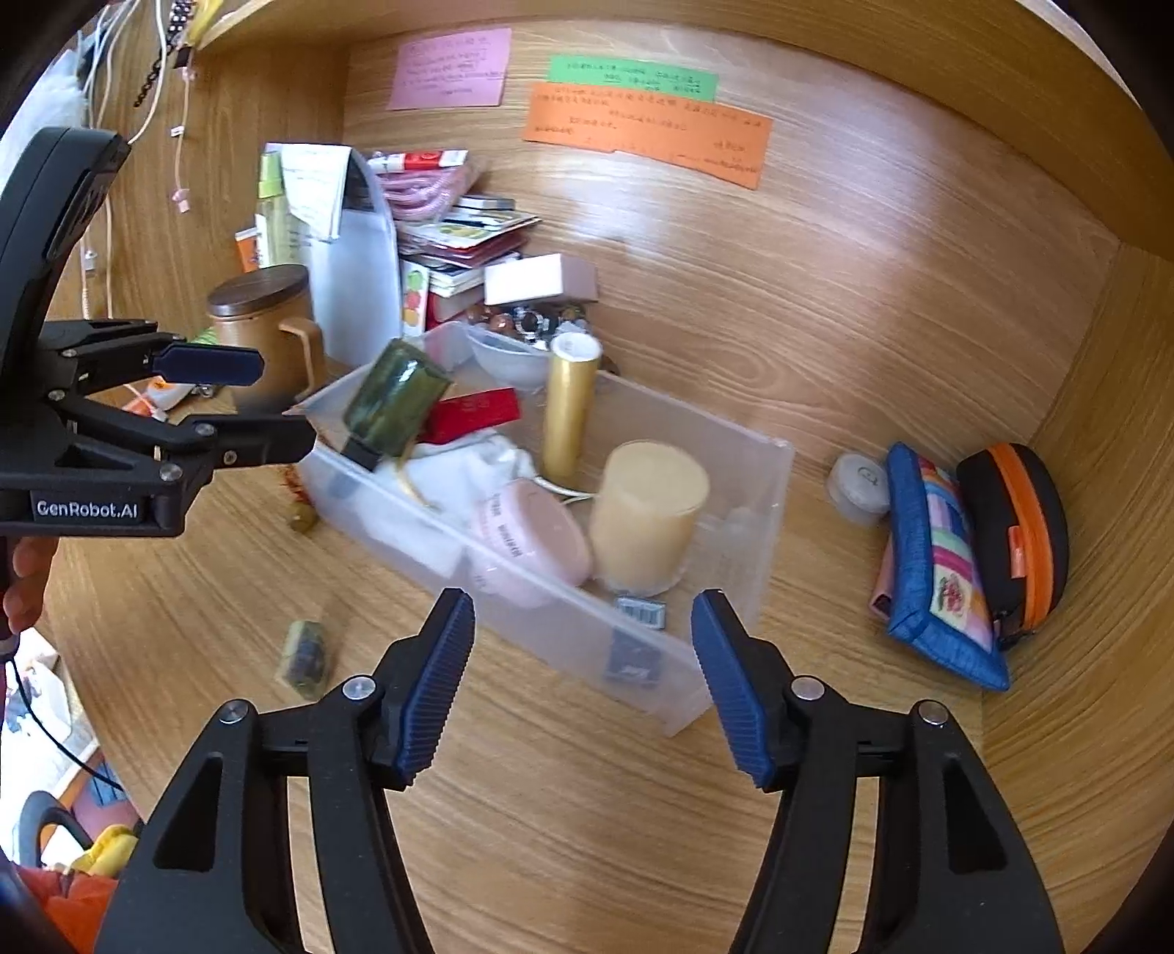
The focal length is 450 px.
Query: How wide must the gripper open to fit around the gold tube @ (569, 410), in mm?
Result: Maybe 25 mm.
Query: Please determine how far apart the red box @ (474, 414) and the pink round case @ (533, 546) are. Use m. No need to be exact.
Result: Somewhere around 0.10 m.
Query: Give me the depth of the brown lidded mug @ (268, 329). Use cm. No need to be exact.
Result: Somewhere near 26 cm.
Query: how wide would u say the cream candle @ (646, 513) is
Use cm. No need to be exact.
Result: Probably around 5 cm.
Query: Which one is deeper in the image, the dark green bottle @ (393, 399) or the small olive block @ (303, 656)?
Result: The farther one is the dark green bottle.
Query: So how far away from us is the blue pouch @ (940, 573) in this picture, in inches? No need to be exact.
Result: 8 in, roughly.
